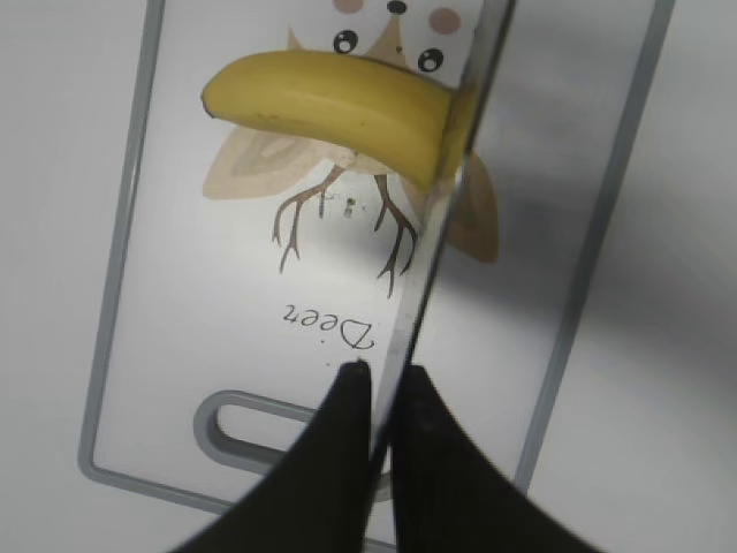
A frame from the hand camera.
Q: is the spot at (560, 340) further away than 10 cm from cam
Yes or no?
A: Yes
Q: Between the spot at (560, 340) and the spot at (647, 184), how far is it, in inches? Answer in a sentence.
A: The direct distance between the spot at (647, 184) and the spot at (560, 340) works out to 3.1 in.
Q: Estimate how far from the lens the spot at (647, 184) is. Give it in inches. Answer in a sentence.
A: Seen from the camera, the spot at (647, 184) lies at a depth of 10.0 in.
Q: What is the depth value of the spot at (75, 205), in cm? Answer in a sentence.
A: The camera sees the spot at (75, 205) at a depth of 27.3 cm.
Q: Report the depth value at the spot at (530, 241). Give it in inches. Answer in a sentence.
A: The spot at (530, 241) has a depth from the camera of 10.1 in.
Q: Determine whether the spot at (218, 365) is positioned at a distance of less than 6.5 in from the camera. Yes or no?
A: No
